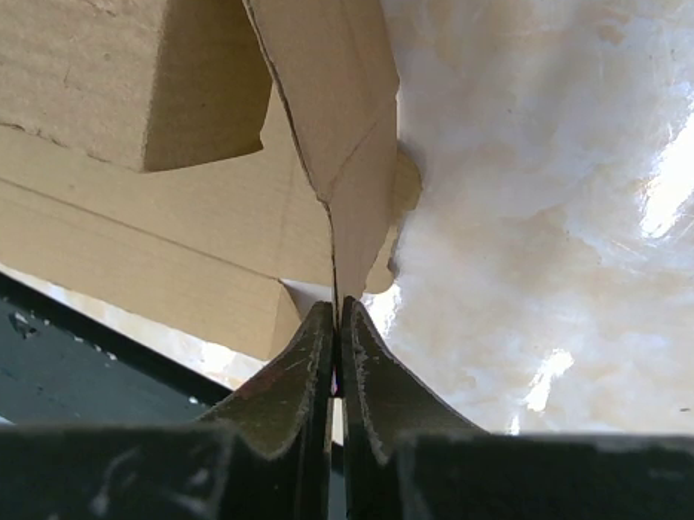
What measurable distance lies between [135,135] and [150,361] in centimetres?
24.1

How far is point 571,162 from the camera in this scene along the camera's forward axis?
0.173 meters

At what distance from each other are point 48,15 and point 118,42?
1.5 cm

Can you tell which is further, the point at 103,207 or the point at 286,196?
the point at 103,207

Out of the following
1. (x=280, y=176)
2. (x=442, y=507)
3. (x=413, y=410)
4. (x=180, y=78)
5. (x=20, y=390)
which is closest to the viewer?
(x=442, y=507)

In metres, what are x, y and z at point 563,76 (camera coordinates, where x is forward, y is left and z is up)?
(0.161, -0.062, 0.052)

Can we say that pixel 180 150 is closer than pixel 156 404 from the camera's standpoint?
Yes

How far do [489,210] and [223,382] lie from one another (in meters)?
0.173

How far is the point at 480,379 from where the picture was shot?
23.1 centimetres

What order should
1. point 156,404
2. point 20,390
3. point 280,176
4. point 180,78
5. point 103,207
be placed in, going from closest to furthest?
1. point 180,78
2. point 280,176
3. point 103,207
4. point 156,404
5. point 20,390

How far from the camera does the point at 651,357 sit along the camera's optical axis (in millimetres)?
197

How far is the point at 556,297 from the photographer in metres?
0.200

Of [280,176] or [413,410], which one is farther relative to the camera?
[280,176]

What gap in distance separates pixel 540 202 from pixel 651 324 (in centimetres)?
5.6

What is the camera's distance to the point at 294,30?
0.106 metres

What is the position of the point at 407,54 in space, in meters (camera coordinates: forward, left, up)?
(0.176, -0.019, 0.063)

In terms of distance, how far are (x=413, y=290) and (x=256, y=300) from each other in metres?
0.076

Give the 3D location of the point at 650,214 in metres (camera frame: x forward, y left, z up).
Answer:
(0.172, -0.091, 0.014)

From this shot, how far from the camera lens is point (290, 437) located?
6.9 centimetres

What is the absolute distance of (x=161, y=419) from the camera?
336mm

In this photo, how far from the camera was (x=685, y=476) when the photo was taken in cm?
3.3

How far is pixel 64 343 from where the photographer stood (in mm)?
339
